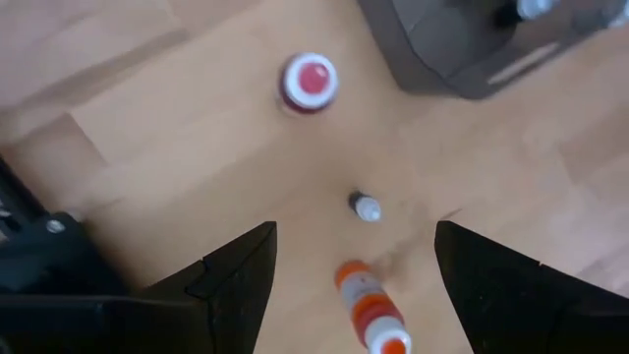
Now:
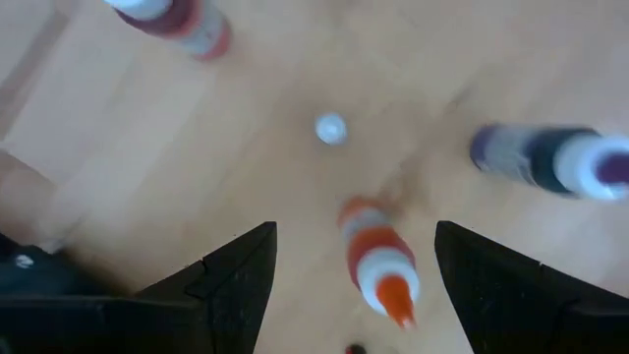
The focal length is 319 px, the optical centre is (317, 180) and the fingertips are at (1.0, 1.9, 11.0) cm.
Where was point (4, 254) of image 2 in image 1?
[34, 214]
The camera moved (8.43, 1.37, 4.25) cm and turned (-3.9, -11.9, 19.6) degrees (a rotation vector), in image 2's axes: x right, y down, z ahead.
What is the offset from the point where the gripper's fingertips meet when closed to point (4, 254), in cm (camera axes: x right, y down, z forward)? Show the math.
In image 1: (34, 214)
Lens distortion: small
Without the rotation = (34, 214) rotated by (3.9, 11.9, -19.6) degrees = (156, 259)
Shift in x = 156 - 4 = 152 px
Pixels from centre = 156 - 317 = -161 px
Depth = (focal length * move right - pixels from centre * move ahead) / shift = (319 * 8.43 - (-161) * 4.25) / 152 = (2689.17 - (-684.25)) / 152 = 3373.42 / 152 = 22.2 cm
Right of the camera: about -22.0 cm
Down from the camera: about 5.2 cm
Offset = (right, down, depth) - fingertips = (-22.0, 5.2, 22.2) - (1.0, 1.9, 11.0) = (-23.0, 3.3, 11.2) cm
Between the fingers? no
